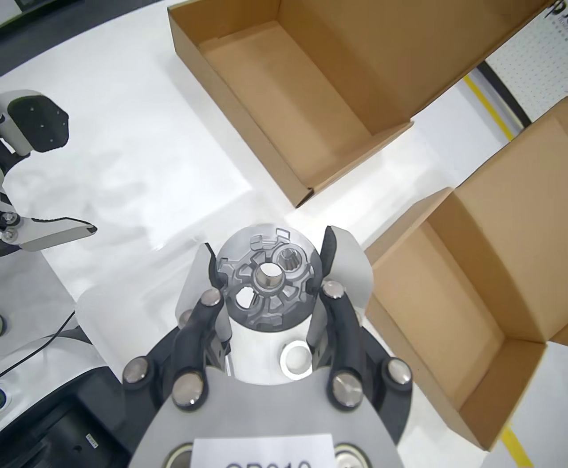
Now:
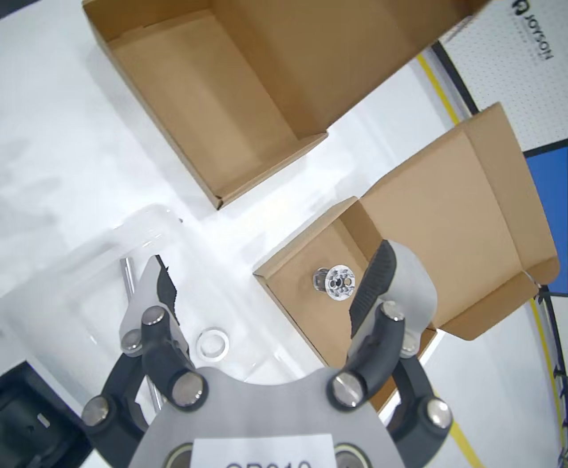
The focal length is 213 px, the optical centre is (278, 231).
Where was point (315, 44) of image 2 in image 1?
[399, 31]
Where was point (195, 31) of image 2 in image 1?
[265, 40]
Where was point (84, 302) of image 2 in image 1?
[163, 305]
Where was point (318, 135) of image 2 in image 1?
[401, 126]
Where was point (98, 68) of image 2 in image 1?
[179, 74]
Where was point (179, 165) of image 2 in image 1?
[258, 163]
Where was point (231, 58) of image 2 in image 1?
[300, 62]
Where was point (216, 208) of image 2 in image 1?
[295, 206]
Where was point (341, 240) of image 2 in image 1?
[429, 242]
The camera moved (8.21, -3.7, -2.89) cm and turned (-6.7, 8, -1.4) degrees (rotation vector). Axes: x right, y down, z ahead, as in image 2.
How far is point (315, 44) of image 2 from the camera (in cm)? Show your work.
Same point in image 1: (399, 31)
Lens distortion: too large to triangulate
Depth ≈ 26.7 cm
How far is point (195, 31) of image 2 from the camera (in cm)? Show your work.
Same point in image 1: (265, 40)
Lens distortion: too large to triangulate
Depth ≈ 33.9 cm
